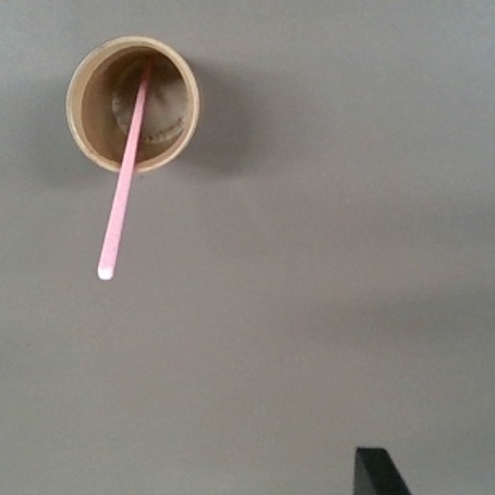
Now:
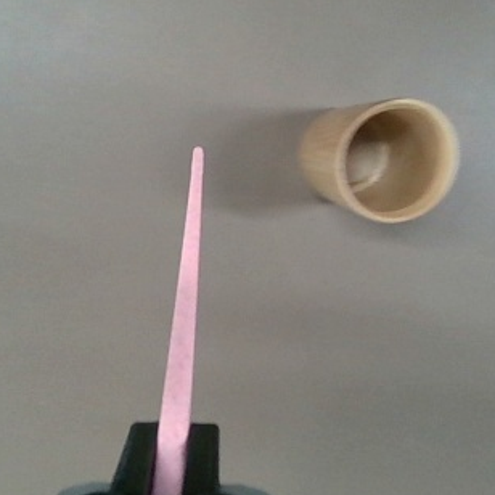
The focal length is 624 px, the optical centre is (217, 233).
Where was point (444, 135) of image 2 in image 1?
[174, 68]
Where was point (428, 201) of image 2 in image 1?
[180, 143]
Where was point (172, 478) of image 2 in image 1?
moved
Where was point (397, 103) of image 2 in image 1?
[109, 48]
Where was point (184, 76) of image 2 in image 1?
out of view
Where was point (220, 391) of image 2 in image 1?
[106, 371]
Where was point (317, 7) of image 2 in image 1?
out of view
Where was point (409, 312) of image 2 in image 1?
[273, 250]
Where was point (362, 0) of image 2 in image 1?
out of view
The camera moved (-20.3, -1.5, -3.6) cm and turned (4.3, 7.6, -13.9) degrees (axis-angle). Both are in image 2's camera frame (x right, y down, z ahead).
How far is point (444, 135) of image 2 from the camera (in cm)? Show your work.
Match in image 1: (174, 68)
Lens distortion: small
With the camera's turn undone = (174, 68) rotated by (-4.3, -7.6, 13.9) degrees = (127, 100)
Disparity in x = 127 - 444 = -317 px
Pixels from centre = 127 - 217 = -90 px
Depth = (focal length * move right - pixels from centre * move ahead) / disparity = (624 * (-20.3) - (-90) * (-3.6)) / (-317) = (-12667.2 - 324) / (-317) = -12991.2 / (-317) = 41.0 cm
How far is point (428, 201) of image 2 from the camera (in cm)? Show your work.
Match in image 1: (180, 143)
Lens distortion: small
With the camera's turn undone = (180, 143) rotated by (-4.3, -7.6, 13.9) degrees = (115, 173)
Disparity in x = 115 - 428 = -313 px
Pixels from centre = 115 - 217 = -102 px
Depth = (focal length * move right - pixels from centre * move ahead) / disparity = (624 * (-20.3) - (-102) * (-3.6)) / (-313) = (-12667.2 - 367.2) / (-313) = -13034.4 / (-313) = 41.6 cm
